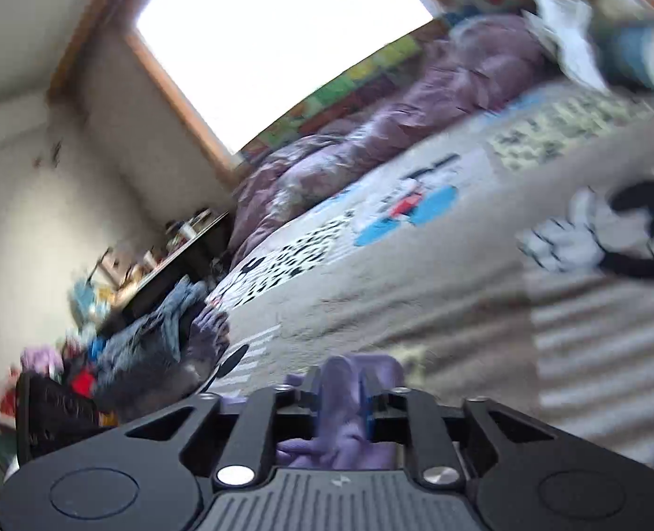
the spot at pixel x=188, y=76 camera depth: 5.5 ft
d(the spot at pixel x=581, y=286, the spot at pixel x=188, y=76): 6.9 ft
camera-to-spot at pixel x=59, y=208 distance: 5.7 ft
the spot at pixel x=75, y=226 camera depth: 5.9 ft
